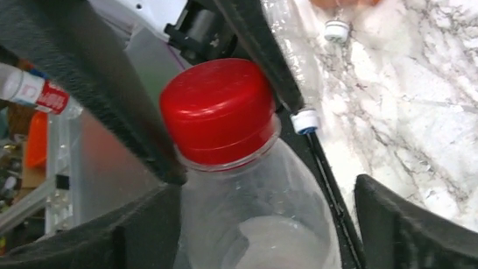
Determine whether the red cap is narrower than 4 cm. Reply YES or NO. YES
